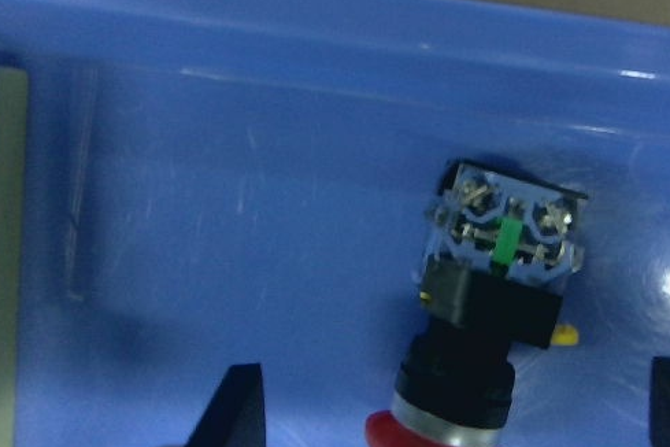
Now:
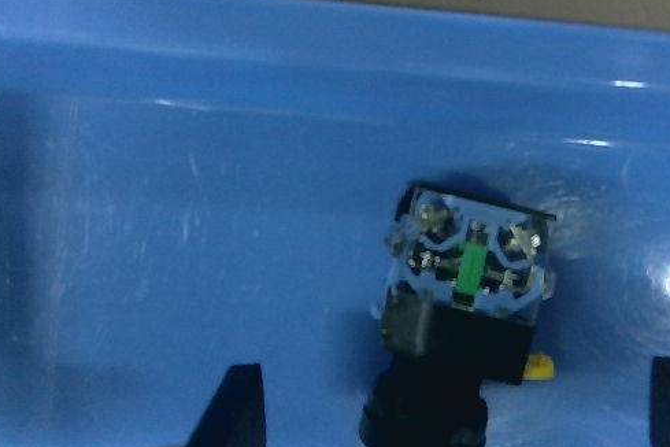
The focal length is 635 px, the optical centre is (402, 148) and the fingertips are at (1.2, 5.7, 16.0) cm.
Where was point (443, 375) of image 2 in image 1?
[477, 336]
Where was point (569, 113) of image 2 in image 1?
[599, 102]
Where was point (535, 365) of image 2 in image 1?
[561, 332]
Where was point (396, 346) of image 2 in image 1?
[436, 308]
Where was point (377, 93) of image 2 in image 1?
[426, 76]
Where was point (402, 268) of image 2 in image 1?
[444, 236]
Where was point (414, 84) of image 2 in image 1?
[462, 68]
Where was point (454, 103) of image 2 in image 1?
[496, 89]
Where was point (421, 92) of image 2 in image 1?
[467, 77]
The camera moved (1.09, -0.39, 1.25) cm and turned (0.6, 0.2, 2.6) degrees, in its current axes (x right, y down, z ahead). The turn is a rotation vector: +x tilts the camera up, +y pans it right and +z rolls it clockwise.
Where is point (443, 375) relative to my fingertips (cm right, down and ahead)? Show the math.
In image 1: (477, 336)
Lens distortion: small
Corrected for the turn = (477, 336) rotated by (-0.6, -0.2, -2.6) degrees = (484, 340)
Shift in x = 484 − 443 = 41 px
Pixels from centre = 484 − 402 = 82 px
Depth = (focal length × move right − pixels from centre × move ahead) / shift = (635 × 1.09 − 82 × 1.25) / 41 = (692.15 − 102.5) / 41 = 589.65 / 41 = 14.4 cm
Right of the camera = (x − centre x) × depth / focal length = (443 − 402) × 14.4 / 635 = 0.9 cm
Down from the camera = (y − centre y) × depth / focal length = (375 − 148) × 14.4 / 635 = 5.1 cm
From the fingertips = (right, down, depth) − fingertips = (0.9, 5.1, 14.4) − (1.2, 5.7, 16.0) = (-0.3, -0.6, -1.6) cm
Between the fingers? yes
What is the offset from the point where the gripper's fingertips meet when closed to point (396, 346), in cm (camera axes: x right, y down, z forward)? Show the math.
In image 1: (436, 308)
Lens distortion: small
Corrected for the turn = (436, 308) rotated by (-0.6, -0.2, -2.6) degrees = (441, 313)
Shift in x = 441 − 396 = 45 px
Pixels from centre = 441 − 402 = 39 px
Depth = (focal length × move right − pixels from centre × move ahead) / shift = (635 × 1.09 − 39 × 1.25) / 45 = (692.15 − 48.75) / 45 = 643.4 / 45 = 14.3 cm
Right of the camera = (x − centre x) × depth / focal length = (396 − 402) × 14.3 / 635 = -0.1 cm
Down from the camera = (y − centre y) × depth / focal length = (346 − 148) × 14.3 / 635 = 4.5 cm
From the fingertips = (right, down, depth) − fingertips = (-0.1, 4.5, 14.3) − (1.2, 5.7, 16.0) = (-1.3, -1.2, -1.7) cm
Between the fingers? maybe
